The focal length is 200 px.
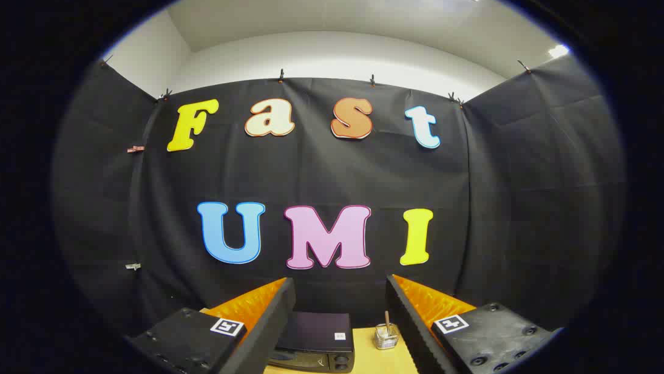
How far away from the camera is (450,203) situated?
0.893 m

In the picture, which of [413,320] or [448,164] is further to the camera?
[448,164]

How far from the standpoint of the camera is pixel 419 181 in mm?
893

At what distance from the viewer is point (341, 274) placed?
78.5cm

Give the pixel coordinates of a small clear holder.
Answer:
(386,336)

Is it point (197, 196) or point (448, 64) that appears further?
point (448, 64)

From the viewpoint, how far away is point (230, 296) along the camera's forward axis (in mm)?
715

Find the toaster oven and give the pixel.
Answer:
(316, 348)

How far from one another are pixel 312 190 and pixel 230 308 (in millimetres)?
757

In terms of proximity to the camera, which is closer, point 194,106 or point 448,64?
point 194,106

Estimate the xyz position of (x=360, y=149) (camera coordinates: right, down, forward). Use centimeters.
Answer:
(13.0, -20.0, 88.8)

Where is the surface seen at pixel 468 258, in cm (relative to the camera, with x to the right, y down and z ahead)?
(74.5, 44.7, 83.5)

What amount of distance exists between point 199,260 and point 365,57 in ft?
5.368

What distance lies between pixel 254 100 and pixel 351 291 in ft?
3.778

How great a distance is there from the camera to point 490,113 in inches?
31.95

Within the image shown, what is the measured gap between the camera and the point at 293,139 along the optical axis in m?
0.864

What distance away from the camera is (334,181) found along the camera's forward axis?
852 millimetres

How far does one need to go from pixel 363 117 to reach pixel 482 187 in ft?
2.559

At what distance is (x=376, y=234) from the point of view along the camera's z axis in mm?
829
